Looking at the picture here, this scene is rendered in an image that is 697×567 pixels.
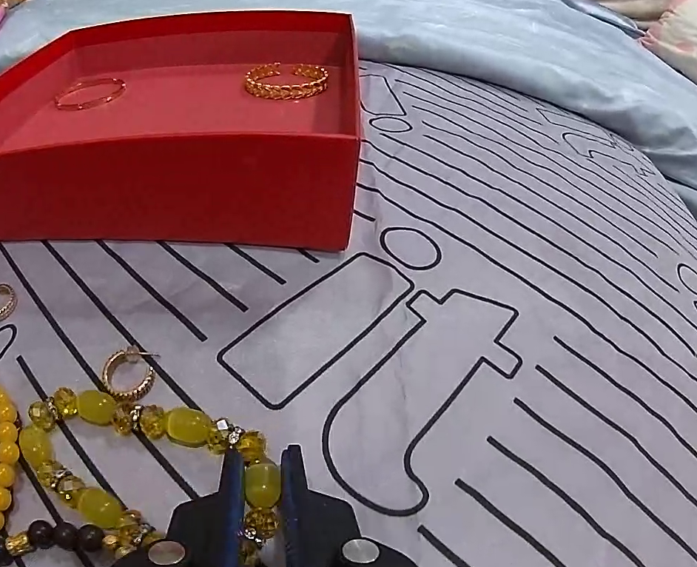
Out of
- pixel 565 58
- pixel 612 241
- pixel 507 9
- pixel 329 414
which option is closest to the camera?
pixel 329 414

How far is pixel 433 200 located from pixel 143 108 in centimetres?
20.1

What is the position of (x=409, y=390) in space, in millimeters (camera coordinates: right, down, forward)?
(20, 33, 142)

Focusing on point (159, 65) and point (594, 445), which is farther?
point (159, 65)

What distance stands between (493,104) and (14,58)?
443mm

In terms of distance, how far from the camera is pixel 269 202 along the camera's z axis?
0.163 metres

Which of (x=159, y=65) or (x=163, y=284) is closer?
(x=163, y=284)

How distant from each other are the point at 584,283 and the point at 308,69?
0.804 ft

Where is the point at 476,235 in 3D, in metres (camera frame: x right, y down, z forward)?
(0.059, -0.023, 0.203)

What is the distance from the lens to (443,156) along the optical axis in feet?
0.822

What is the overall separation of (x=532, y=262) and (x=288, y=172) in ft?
0.373

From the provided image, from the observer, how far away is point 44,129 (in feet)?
0.844

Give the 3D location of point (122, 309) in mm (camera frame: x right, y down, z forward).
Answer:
(-82, 8, 153)

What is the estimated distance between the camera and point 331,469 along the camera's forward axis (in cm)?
12.1

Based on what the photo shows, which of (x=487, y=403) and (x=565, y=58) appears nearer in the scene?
(x=487, y=403)

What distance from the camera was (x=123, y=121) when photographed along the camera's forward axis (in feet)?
0.854

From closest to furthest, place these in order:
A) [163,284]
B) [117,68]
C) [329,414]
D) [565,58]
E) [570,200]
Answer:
[329,414] < [163,284] < [570,200] < [117,68] < [565,58]

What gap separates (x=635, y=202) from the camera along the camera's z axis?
10.24 inches

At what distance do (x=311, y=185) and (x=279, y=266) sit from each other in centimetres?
3.5

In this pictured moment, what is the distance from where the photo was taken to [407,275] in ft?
0.587

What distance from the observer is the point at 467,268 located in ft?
0.610

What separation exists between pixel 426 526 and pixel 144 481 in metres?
0.081

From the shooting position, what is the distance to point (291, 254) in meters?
0.180
